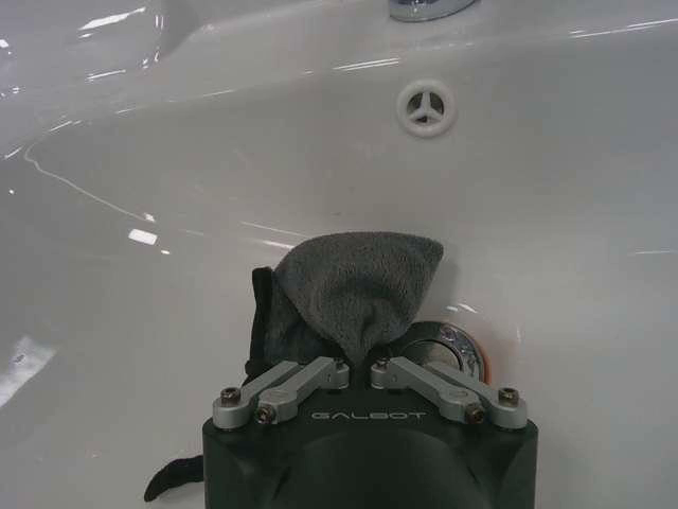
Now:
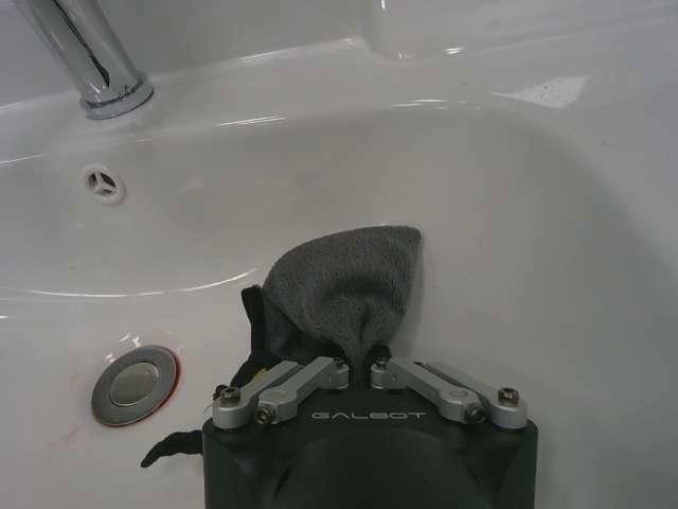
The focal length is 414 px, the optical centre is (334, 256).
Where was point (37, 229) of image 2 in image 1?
[314, 163]
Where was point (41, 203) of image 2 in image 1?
[333, 128]
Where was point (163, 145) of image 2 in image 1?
[541, 55]
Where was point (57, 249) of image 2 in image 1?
[329, 190]
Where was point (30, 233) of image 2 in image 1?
[302, 167]
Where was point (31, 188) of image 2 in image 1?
[326, 108]
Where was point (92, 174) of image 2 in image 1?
[418, 94]
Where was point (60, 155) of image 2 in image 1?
[381, 64]
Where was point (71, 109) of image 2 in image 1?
[383, 4]
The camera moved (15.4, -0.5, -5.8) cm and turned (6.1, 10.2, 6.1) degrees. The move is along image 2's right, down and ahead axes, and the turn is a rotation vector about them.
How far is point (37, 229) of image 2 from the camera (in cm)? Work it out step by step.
In image 1: (314, 163)
Lens distortion: small
Corrected for the turn = (314, 163) rotated by (-6.1, -10.2, -6.1) degrees = (232, 213)
Disparity in x = 232 - 37 = 195 px
Pixels from centre = 232 - 334 = -102 px
Depth = (focal length × move right - pixels from centre × move ahead) / disparity = (414 × 15.4 - (-102) × (-5.8)) / 195 = (6375.6 - 591.6) / 195 = 5784 / 195 = 29.7 cm
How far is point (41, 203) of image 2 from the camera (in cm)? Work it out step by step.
In image 1: (333, 128)
Lens distortion: small
Corrected for the turn = (333, 128) rotated by (-6.1, -10.2, -6.1) degrees = (248, 178)
Disparity in x = 248 - 41 = 207 px
Pixels from centre = 248 - 334 = -86 px
Depth = (focal length × move right - pixels from centre × move ahead) / disparity = (414 × 15.4 - (-86) × (-5.8)) / 207 = (6375.6 - 498.8) / 207 = 5876.8 / 207 = 28.4 cm
